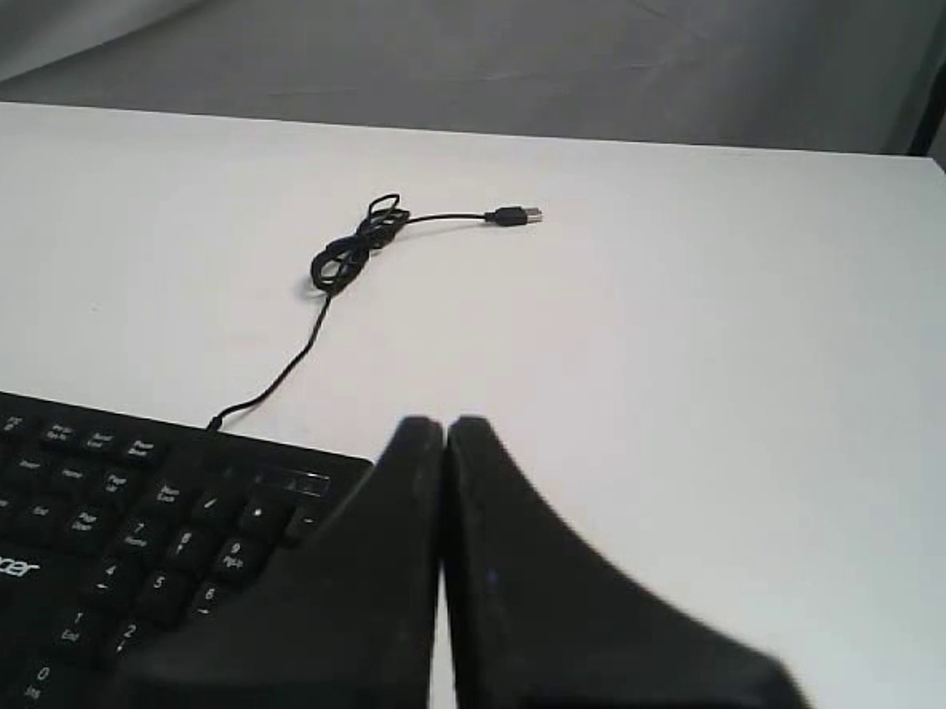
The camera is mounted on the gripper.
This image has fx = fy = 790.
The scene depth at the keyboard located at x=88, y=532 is 11.7 inches.
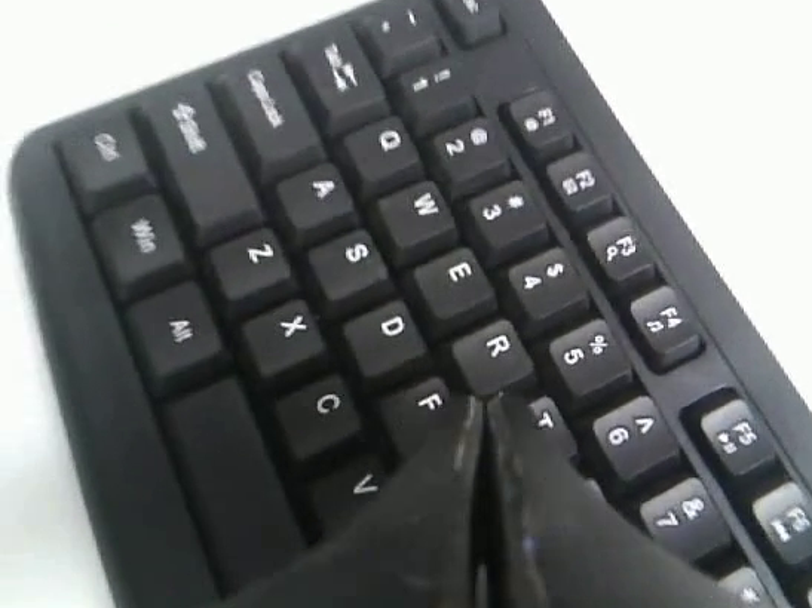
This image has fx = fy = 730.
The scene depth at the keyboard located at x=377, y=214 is 6.6 inches.
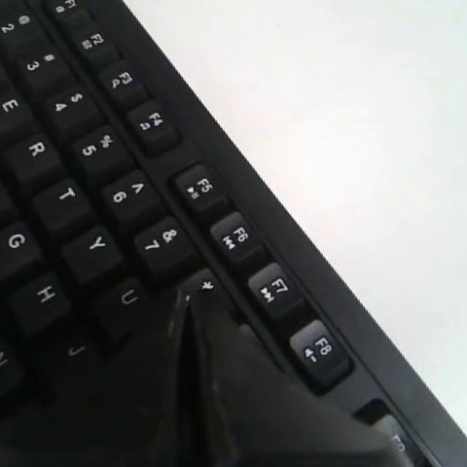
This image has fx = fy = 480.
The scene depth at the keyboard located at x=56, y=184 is 5.8 inches.
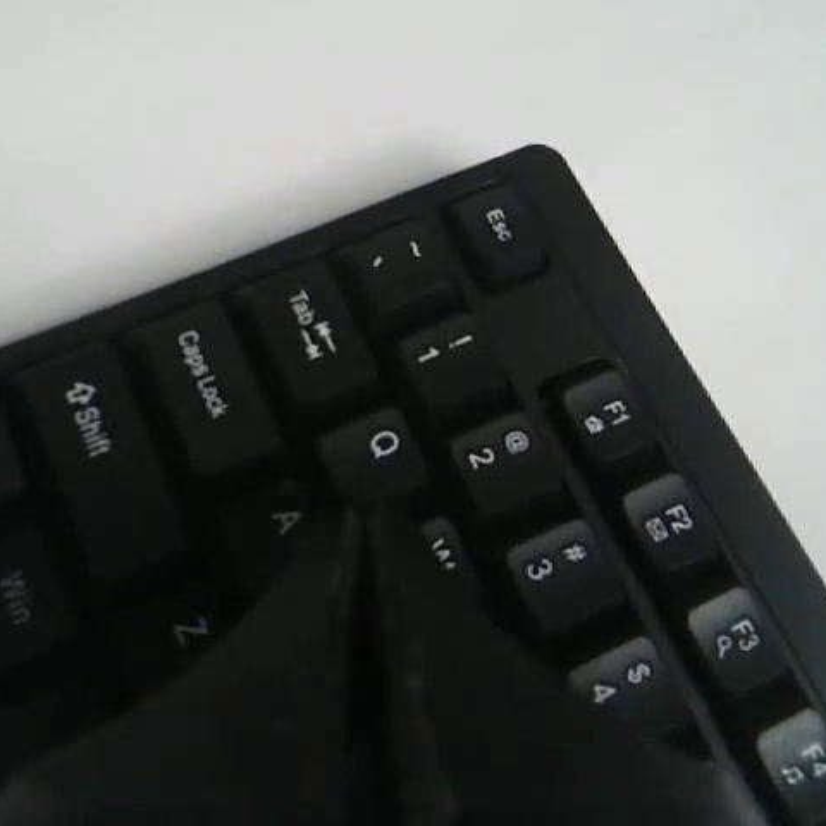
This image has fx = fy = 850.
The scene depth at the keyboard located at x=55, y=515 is 5.1 inches.
